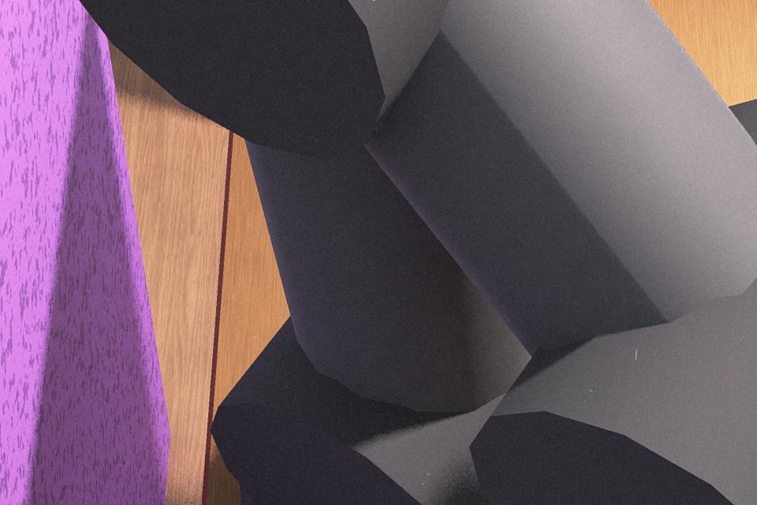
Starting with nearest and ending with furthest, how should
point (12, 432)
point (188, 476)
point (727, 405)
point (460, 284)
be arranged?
point (727, 405) < point (460, 284) < point (12, 432) < point (188, 476)

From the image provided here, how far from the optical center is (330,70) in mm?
483

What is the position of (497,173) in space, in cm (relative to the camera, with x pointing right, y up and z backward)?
(2.8, 1.8, -49.8)

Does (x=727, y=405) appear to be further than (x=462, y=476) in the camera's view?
No

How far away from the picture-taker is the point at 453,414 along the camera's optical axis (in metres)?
0.652

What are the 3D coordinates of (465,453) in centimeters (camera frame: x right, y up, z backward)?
(2.7, -6.2, -65.1)

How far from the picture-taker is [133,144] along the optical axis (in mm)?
1787

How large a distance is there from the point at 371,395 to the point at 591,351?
0.500ft

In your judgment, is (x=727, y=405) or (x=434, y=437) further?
(x=434, y=437)

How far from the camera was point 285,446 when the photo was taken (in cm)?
66.9

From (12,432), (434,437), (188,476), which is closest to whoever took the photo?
(434,437)

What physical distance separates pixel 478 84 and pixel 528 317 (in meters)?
0.063

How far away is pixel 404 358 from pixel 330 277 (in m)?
0.041

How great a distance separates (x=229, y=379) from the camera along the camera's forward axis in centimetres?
81.1

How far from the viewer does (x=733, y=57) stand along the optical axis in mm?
894

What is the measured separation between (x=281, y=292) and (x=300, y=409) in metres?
0.186

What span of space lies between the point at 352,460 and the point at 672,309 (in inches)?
6.75

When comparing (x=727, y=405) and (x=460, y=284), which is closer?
(x=727, y=405)

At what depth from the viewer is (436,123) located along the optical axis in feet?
1.629

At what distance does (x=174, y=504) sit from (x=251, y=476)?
92.1 cm

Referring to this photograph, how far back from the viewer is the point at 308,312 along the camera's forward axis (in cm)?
62.8

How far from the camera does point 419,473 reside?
643mm

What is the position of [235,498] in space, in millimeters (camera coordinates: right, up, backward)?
(-53, -91, -785)
